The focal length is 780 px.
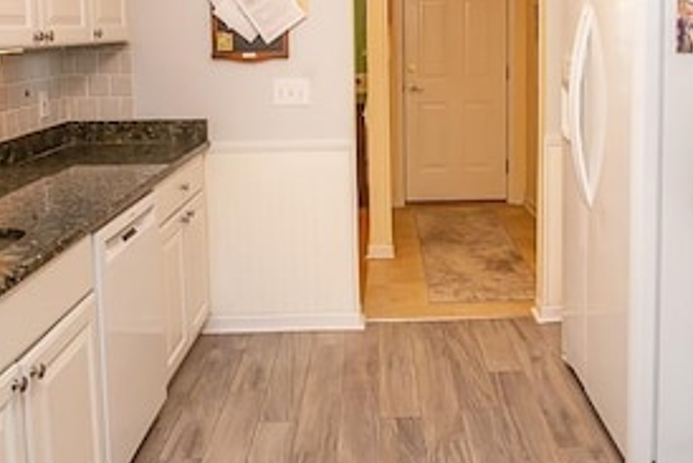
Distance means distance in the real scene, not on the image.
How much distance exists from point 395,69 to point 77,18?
328cm

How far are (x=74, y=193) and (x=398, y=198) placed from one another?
3.88m

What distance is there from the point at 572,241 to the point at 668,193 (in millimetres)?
795

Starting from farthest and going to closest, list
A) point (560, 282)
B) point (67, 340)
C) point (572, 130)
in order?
point (560, 282)
point (572, 130)
point (67, 340)

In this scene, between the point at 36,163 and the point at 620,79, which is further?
the point at 36,163

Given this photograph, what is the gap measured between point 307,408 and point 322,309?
30.7 inches

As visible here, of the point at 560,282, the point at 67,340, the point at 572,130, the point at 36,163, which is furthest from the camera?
the point at 560,282

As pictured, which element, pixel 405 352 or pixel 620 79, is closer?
pixel 620 79

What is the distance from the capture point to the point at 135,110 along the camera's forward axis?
3.64 metres

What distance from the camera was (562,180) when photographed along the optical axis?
336 centimetres

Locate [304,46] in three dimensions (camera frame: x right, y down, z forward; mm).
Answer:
(-188, -850, 3548)

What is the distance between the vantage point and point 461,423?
2899mm

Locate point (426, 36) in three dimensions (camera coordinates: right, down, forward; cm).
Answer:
(62, -150, 586)

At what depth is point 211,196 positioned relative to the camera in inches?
146

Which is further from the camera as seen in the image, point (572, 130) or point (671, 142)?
point (572, 130)

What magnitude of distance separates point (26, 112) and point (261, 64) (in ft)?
3.23

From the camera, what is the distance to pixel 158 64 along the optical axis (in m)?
3.59

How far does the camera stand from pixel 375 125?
441 cm

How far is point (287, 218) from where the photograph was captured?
12.1 ft

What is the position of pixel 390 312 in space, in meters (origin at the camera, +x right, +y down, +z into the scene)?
(0.23, 0.39, 3.99)

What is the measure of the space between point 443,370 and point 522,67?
3261 mm

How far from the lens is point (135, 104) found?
11.9ft

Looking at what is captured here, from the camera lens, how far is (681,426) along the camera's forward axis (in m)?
2.38
